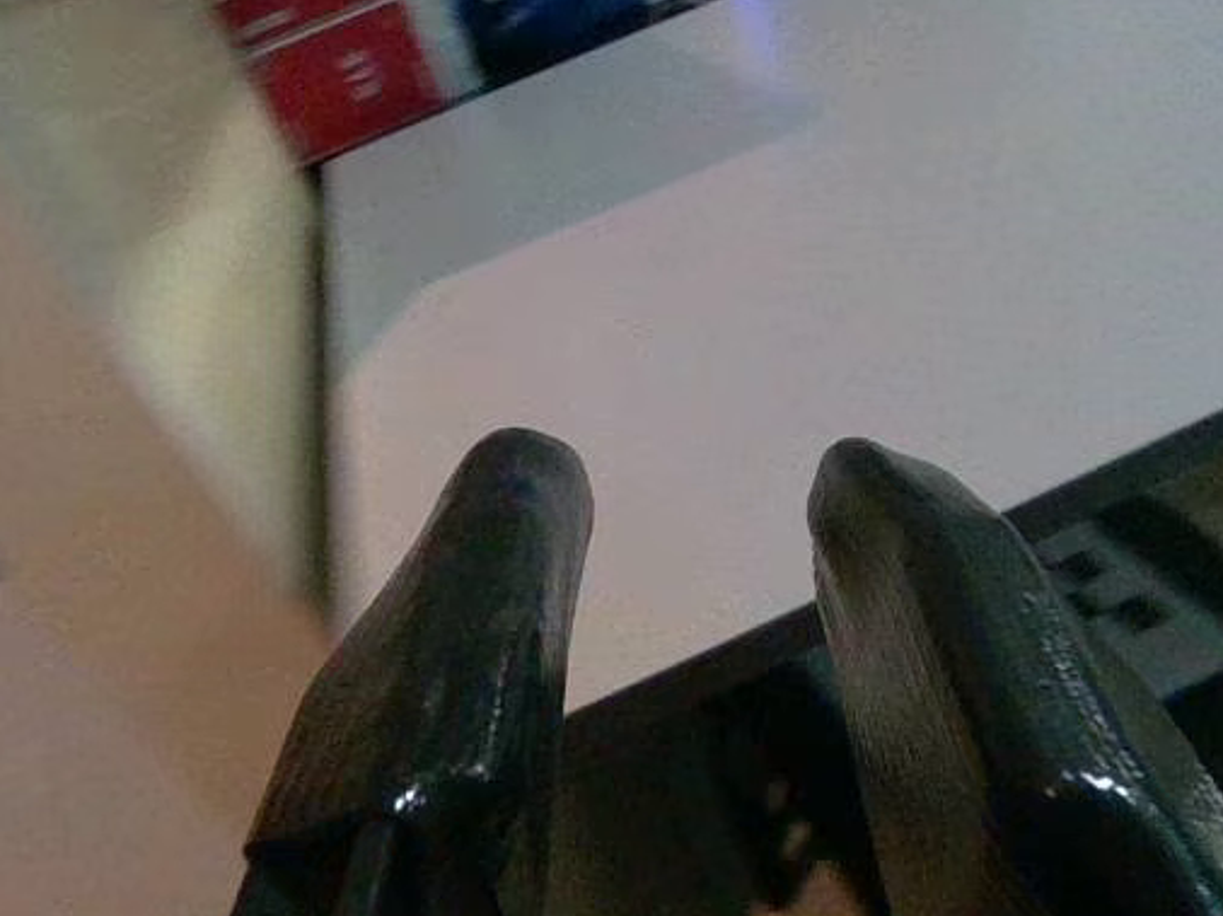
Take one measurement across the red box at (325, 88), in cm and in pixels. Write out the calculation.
Actual span: about 13.6 cm
Opposite edges: (275, 110), (419, 48)
Span in the image = sqrt((419 - 275)^2 + (110 - 48)^2) = 157 px
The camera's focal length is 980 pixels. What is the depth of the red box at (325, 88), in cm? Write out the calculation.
Depth = focal length * actual span / span in the image = 980 * 13.6 / 157 = 84.9 cm
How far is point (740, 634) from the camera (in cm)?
25.1
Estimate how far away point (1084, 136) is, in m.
0.41
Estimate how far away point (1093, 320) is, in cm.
30.8
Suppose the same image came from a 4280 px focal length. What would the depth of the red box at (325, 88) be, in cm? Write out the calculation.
Depth = focal length * actual span / span in the image = 4280 * 13.6 / 157 = 370.8 cm
